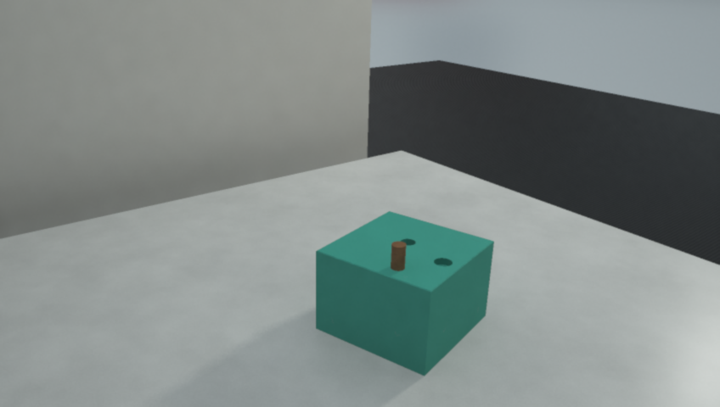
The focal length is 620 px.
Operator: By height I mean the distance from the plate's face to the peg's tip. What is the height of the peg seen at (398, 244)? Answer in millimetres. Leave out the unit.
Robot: 14
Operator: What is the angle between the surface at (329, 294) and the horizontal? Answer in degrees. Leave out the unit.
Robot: 90
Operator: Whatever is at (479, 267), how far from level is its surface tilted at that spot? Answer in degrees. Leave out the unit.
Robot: 90
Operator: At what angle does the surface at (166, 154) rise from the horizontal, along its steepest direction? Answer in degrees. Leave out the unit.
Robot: 90
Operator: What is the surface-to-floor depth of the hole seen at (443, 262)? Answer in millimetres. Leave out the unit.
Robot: 4
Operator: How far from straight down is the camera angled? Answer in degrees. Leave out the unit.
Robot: 68
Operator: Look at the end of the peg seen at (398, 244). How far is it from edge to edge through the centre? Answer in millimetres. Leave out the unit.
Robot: 8
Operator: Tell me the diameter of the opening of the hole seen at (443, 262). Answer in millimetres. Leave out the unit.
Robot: 11
